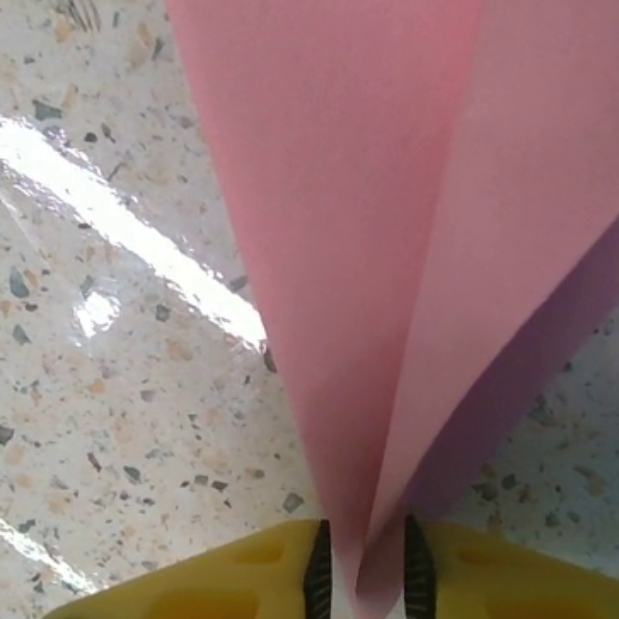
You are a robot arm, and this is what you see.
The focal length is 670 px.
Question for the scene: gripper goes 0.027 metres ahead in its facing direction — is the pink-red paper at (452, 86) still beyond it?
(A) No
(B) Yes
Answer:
A
